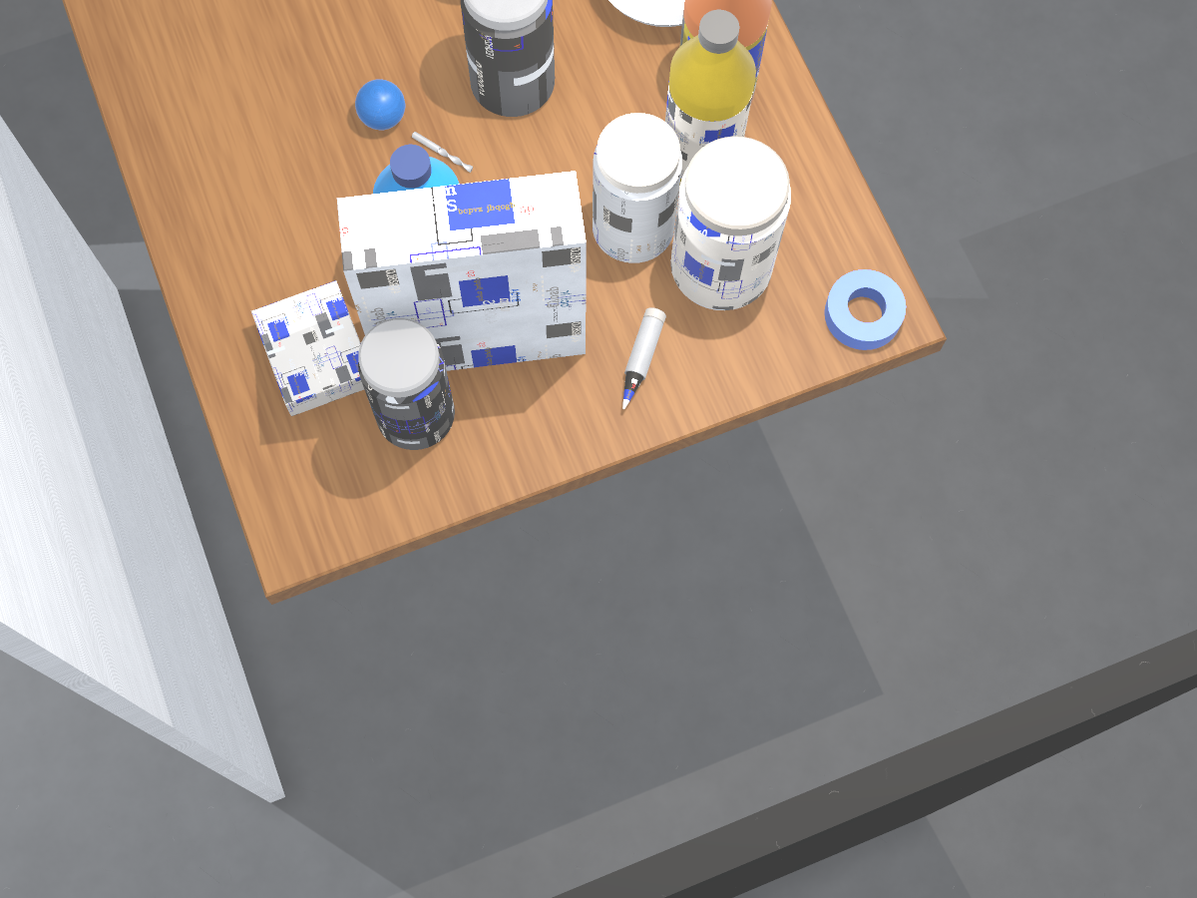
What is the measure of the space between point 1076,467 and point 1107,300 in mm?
261

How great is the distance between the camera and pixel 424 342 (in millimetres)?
1151

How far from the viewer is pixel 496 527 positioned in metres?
2.113

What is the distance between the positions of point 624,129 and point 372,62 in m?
0.297

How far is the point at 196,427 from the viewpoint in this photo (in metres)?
2.155

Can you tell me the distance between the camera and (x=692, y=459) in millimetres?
2148

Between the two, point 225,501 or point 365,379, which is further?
point 225,501

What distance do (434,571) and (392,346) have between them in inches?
38.40

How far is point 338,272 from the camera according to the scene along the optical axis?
51.72 inches

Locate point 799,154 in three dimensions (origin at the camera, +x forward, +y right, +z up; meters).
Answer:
(1.355, 0.175, 0.257)

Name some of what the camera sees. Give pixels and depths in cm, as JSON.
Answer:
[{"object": "bottle", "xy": [710, 86], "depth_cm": 119.8}, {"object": "marker", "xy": [642, 351], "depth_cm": 127.4}]

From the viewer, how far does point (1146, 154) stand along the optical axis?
2.309 metres

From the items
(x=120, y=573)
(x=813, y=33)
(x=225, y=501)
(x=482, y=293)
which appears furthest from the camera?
(x=813, y=33)

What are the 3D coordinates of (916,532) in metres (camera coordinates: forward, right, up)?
(2.117, 0.432, -0.113)

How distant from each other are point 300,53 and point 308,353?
0.302 metres

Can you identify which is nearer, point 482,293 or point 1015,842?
point 482,293

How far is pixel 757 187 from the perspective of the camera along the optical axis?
1176 millimetres

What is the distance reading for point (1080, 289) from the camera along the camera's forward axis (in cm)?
223.7
